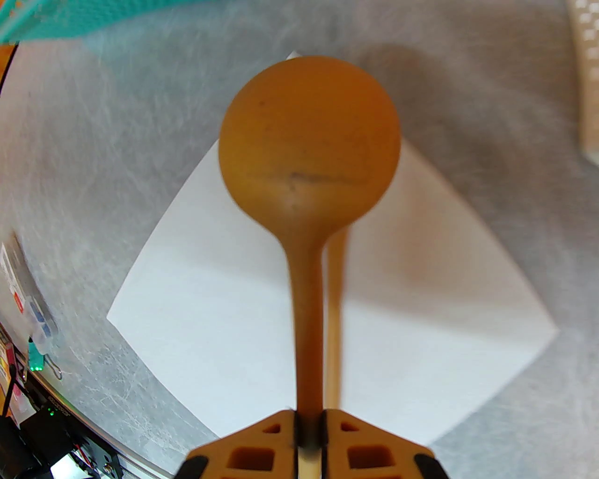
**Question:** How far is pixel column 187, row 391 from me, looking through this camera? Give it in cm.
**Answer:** ~17.8 cm

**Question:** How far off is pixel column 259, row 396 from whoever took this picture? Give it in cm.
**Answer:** ~16.6 cm

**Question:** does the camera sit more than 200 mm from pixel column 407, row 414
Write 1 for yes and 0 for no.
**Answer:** 0

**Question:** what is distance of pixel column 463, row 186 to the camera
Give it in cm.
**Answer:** ~12.5 cm

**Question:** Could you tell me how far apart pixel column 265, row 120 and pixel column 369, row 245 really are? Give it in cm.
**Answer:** ~8.7 cm

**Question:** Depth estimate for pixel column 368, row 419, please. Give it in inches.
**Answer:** ~6.1 in

